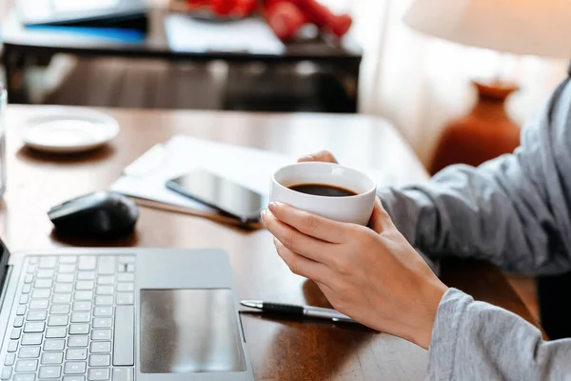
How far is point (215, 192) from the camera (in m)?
0.860
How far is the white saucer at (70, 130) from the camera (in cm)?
101.2
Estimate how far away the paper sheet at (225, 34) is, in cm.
173.3
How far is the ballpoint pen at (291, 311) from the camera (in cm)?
64.4
